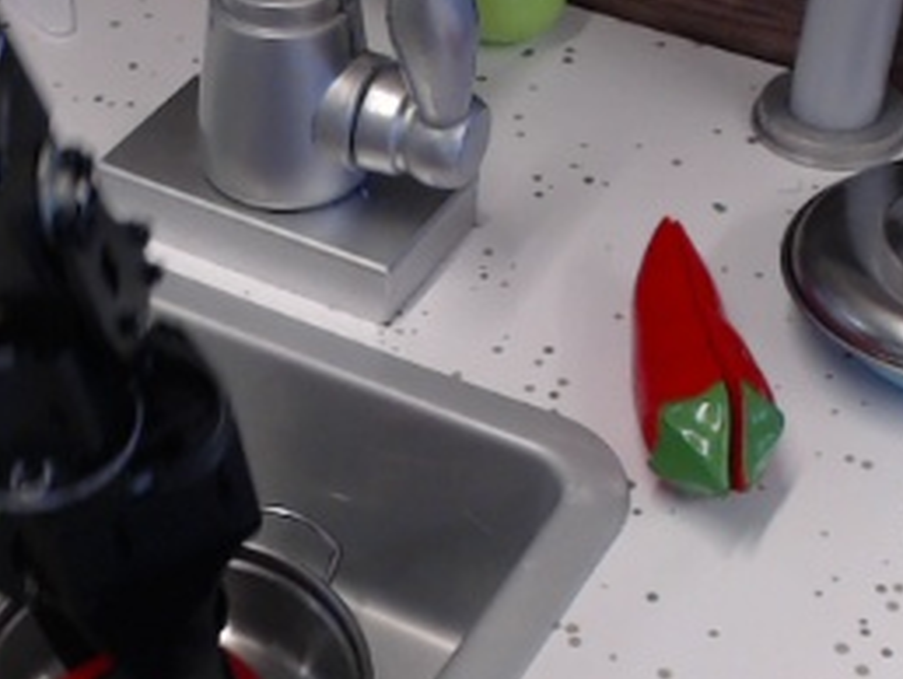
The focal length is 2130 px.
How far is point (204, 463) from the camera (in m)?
0.437
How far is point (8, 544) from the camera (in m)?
0.482
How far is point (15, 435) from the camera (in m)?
0.410
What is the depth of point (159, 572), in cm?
45.3
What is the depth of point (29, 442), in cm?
41.2
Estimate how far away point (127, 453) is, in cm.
41.8
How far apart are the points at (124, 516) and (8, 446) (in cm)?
3.3
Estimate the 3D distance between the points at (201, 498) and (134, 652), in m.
0.035
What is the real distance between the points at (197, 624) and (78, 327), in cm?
7.6
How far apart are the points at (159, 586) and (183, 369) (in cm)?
5.0
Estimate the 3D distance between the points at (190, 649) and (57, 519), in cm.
4.0
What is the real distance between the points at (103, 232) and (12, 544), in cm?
11.4
